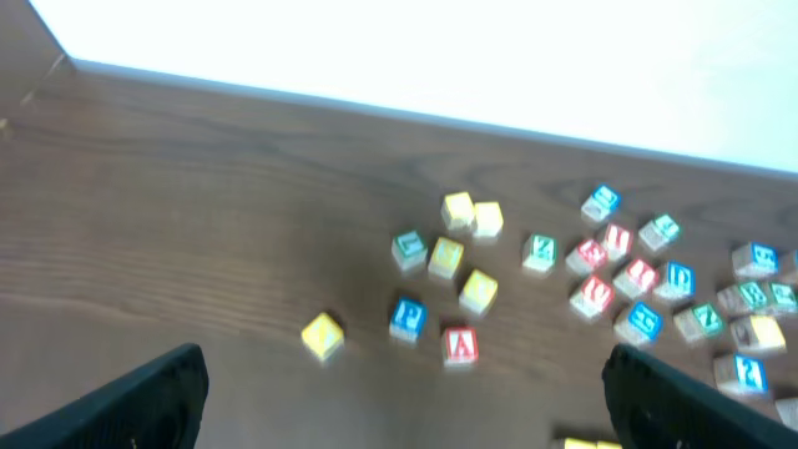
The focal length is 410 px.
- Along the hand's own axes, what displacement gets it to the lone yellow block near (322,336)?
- 7.6 cm to the left / 19.5 cm down / 23.2 cm forward
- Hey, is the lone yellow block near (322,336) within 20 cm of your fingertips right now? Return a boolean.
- False
